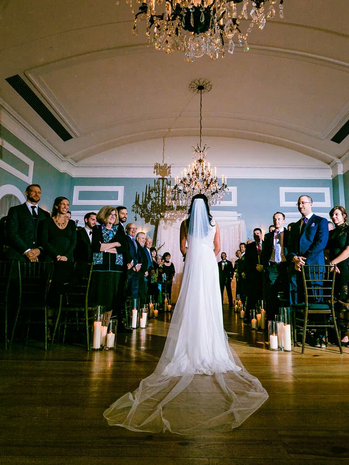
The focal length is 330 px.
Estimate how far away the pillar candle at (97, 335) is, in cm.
286.5
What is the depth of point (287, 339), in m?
3.006
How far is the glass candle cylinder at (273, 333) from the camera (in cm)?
305.7
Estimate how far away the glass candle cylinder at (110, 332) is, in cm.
295.7
